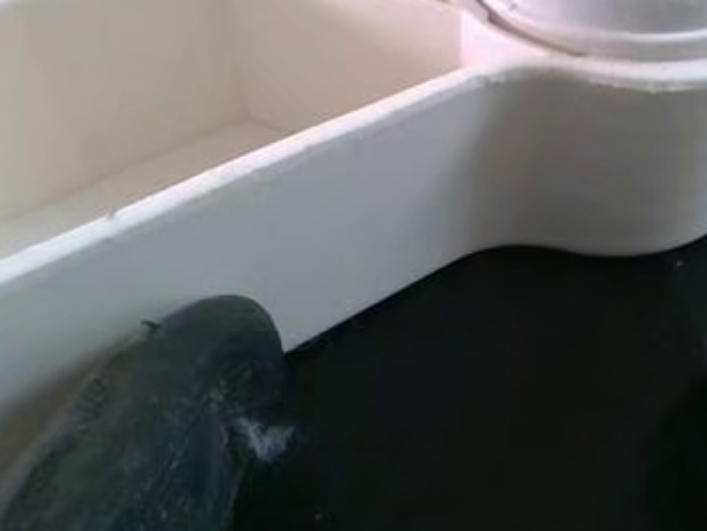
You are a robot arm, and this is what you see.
Q1. Camera-to-pixel 608,228 range?
Options: 24 cm | 52 cm | 11 cm | 5 cm
A1. 11 cm

Q2. what is distance between pixel 161,438 and pixel 608,228
Options: 4 cm | 13 cm | 2 cm | 7 cm
A2. 7 cm

Q3. What distance is pixel 537,379 from the camera at?
Options: 10 cm | 22 cm
A3. 10 cm

Q4. Along the viewing direction, how far away is pixel 84,514?
Options: 6 cm | 3 cm
A4. 6 cm

Q5. Tell me which of pixel 161,438 and pixel 403,191 is more distant from the lens.
Options: pixel 403,191 | pixel 161,438
A5. pixel 403,191

